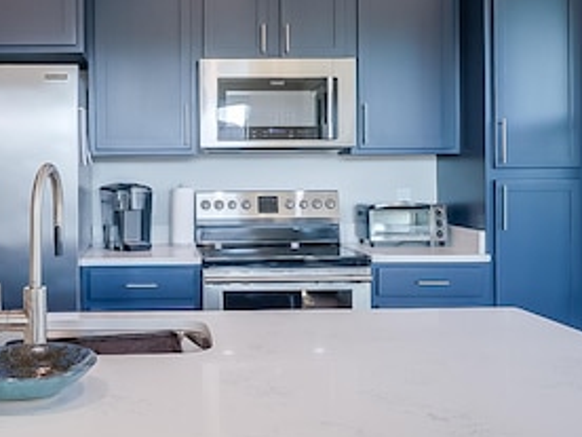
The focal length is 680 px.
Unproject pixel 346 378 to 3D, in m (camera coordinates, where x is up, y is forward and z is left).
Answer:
(-0.28, 1.24, -0.09)

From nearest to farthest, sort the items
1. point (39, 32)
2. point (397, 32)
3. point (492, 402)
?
point (492, 402)
point (39, 32)
point (397, 32)

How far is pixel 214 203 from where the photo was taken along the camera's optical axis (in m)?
3.47

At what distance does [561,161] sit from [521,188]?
0.21 meters

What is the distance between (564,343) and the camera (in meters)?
1.58

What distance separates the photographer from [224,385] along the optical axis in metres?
1.17

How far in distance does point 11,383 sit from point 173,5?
2.51 meters

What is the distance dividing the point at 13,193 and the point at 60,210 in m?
1.50

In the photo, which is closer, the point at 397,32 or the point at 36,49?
the point at 36,49

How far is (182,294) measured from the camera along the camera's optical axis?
117 inches

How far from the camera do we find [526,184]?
10.6ft

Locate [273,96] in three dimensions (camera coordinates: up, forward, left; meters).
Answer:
(0.58, 3.23, 0.10)

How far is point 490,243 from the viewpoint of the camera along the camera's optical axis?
10.5ft

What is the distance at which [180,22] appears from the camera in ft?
10.3

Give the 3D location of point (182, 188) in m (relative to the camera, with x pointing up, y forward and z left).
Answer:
(0.15, 3.39, 0.55)

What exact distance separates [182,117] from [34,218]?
2.03 metres

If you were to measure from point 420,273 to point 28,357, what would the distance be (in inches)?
89.6

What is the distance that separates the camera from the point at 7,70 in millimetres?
2665

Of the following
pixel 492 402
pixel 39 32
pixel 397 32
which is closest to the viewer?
pixel 492 402

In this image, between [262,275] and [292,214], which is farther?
[292,214]

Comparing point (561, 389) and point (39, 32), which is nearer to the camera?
point (561, 389)

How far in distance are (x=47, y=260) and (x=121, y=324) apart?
4.05ft

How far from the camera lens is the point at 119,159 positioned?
343 centimetres
